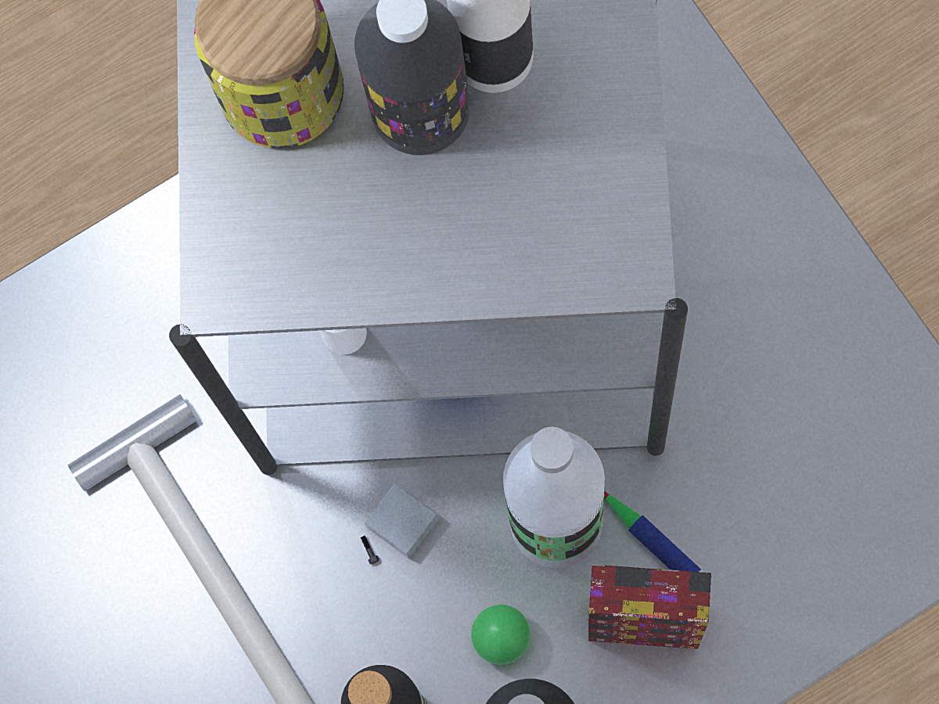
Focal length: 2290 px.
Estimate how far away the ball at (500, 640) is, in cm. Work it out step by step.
True size: about 4.7 cm
Edges: (500, 605), (500, 664)
Size in pixels = 664 - 605 = 59 px
Distance = focal length * true size / size in pixels = 2290 * 4.7 / 59 = 182.4 cm
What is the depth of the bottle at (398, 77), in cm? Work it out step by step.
True size: about 6.4 cm
Edges: (362, 83), (464, 69)
Size in pixels = sqrt((464 - 362)^2 + (83 - 69)^2) = 103 px
Distance = focal length * true size / size in pixels = 2290 * 6.4 / 103 = 142.3 cm
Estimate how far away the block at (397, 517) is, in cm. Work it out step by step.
True size: about 4.7 cm
Edges: (379, 504), (424, 537)
Size in pixels = sqrt((424 - 379)^2 + (537 - 504)^2) = 56 px
Distance = focal length * true size / size in pixels = 2290 * 4.7 / 56 = 192.2 cm
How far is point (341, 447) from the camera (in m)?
1.910
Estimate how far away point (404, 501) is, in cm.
188.0
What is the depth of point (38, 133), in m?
2.910
